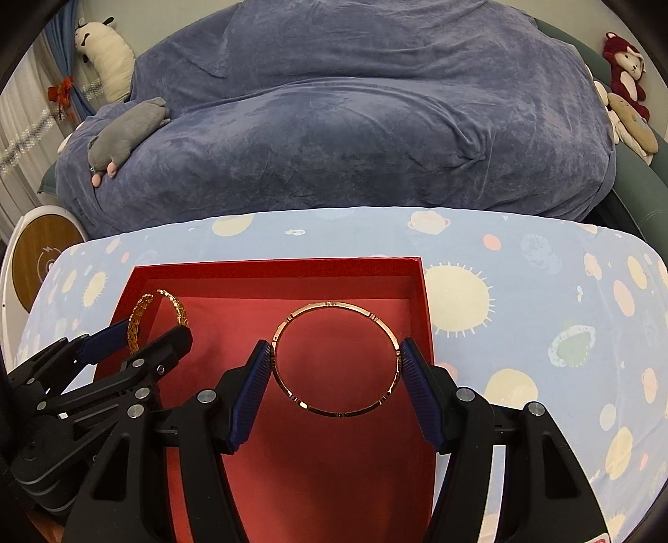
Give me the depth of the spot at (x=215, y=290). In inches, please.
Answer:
about 7.9 in
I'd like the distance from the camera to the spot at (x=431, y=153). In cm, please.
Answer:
about 56.0 cm
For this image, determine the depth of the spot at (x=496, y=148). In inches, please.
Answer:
about 20.1 in
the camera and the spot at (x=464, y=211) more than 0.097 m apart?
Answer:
yep
